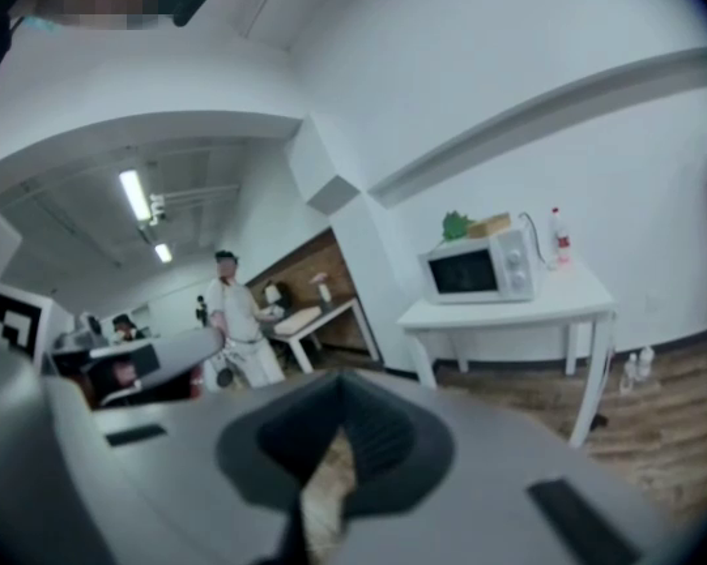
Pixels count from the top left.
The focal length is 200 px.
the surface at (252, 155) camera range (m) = 2.14
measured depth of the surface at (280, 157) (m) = 1.79
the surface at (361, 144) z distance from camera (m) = 1.12
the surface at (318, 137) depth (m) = 1.09
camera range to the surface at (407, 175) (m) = 1.16
